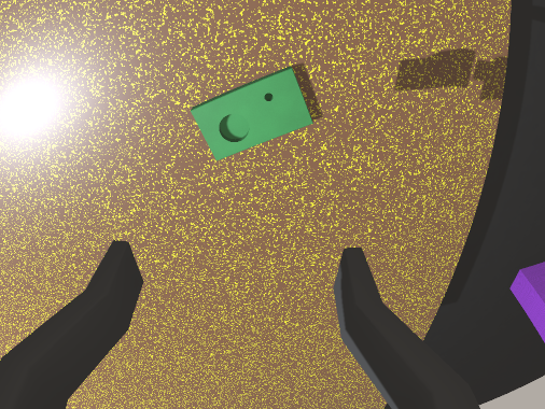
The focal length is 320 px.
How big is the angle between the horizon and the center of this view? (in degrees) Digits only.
56
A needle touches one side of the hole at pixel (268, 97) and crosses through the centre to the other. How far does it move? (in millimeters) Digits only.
6
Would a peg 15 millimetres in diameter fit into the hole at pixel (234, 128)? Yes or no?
yes
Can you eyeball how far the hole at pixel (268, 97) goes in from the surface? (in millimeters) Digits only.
8
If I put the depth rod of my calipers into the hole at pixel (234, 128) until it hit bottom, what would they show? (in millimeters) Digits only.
6
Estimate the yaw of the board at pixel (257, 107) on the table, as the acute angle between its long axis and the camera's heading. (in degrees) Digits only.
72
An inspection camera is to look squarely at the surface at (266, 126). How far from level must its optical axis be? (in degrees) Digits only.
90
